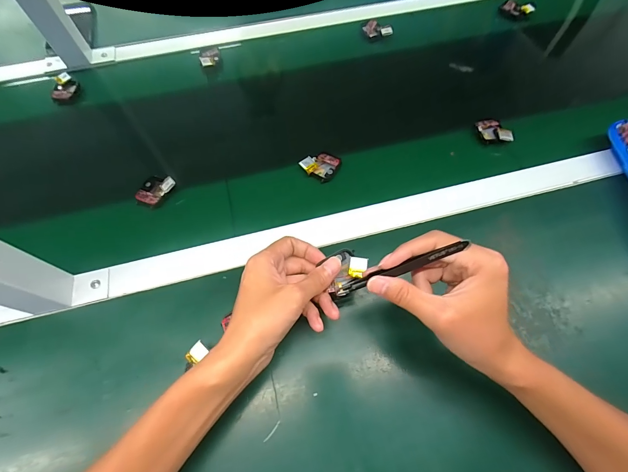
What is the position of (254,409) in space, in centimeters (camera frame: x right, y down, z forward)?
(-5.9, 17.2, 31.1)

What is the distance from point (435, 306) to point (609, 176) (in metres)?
0.404

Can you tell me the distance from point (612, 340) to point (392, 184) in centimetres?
35.8

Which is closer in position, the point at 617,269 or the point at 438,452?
the point at 438,452

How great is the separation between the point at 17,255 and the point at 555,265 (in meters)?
0.584

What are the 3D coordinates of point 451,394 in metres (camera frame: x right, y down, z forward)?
(0.144, 0.165, 0.327)

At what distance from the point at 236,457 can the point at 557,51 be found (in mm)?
2570

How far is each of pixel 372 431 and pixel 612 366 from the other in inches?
10.81

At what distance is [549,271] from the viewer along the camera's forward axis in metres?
0.376

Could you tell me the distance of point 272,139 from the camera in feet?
4.121

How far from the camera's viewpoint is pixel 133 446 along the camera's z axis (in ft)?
0.758

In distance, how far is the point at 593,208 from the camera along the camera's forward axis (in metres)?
0.434

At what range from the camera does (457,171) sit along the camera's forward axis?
508mm

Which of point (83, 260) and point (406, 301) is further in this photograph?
point (83, 260)

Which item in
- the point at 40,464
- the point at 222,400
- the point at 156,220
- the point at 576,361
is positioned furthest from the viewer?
the point at 156,220

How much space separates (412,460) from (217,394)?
0.656 feet

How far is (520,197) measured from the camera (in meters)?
0.421

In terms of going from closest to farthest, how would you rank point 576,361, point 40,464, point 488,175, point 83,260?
point 40,464, point 576,361, point 83,260, point 488,175

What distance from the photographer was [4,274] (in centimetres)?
28.9

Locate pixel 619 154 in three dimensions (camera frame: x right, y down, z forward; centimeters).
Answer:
(41.8, -11.2, 42.8)

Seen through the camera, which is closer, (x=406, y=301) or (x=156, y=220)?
(x=406, y=301)

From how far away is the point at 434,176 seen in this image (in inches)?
20.95

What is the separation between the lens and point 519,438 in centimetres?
30.4
